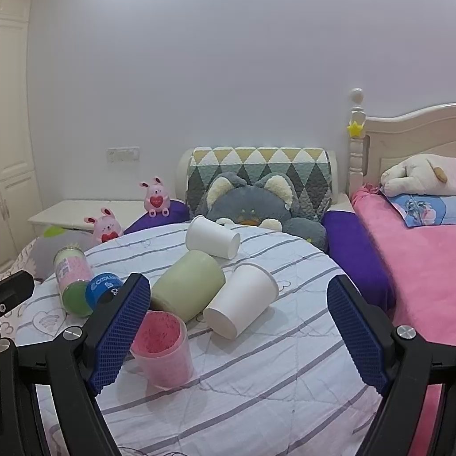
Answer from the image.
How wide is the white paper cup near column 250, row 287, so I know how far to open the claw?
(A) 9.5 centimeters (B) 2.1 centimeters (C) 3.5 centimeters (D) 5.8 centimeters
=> (D)
